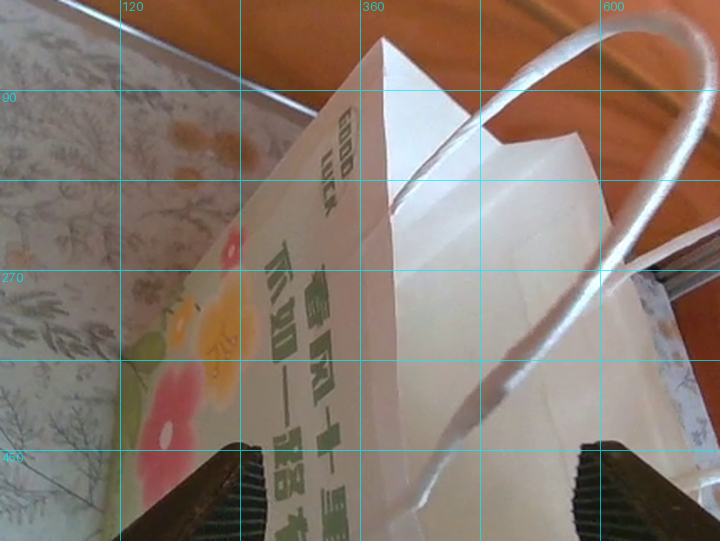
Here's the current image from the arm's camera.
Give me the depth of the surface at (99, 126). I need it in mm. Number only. 461
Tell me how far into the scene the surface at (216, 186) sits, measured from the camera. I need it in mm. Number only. 494
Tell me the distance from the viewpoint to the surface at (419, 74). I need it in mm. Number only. 211
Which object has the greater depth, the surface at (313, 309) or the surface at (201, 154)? surface at (201, 154)
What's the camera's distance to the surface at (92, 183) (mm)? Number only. 436
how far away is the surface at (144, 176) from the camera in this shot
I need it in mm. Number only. 462
